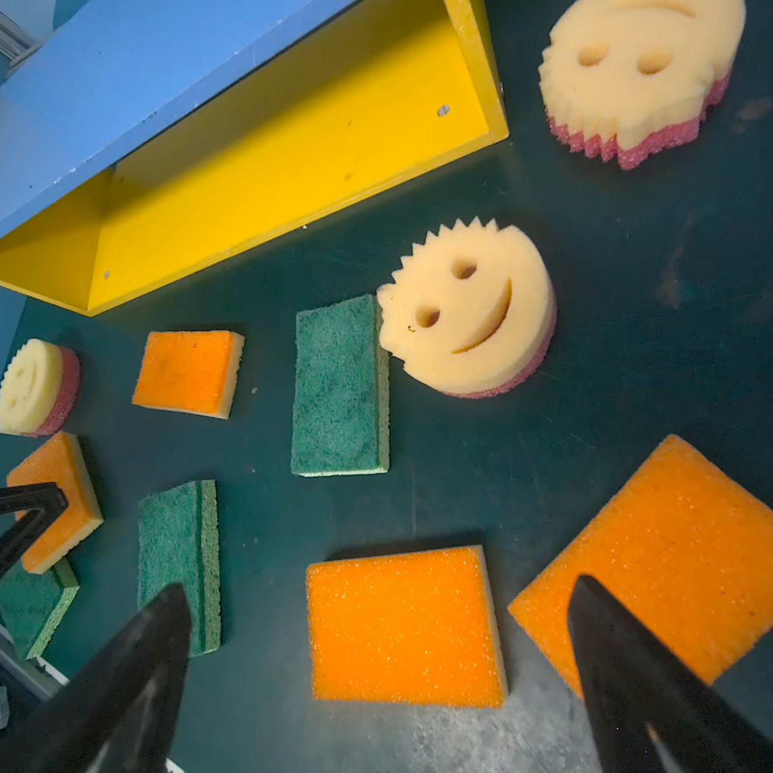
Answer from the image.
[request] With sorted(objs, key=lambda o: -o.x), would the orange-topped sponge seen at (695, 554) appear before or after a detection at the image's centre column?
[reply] Before
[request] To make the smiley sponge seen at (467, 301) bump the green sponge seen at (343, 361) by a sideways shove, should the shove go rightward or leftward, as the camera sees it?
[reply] Leftward
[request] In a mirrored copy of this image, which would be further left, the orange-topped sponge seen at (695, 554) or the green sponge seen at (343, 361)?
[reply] The orange-topped sponge
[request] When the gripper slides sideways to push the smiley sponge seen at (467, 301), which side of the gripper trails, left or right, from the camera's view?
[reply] Left
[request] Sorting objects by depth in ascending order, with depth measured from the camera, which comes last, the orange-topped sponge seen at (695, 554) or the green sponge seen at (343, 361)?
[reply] The green sponge
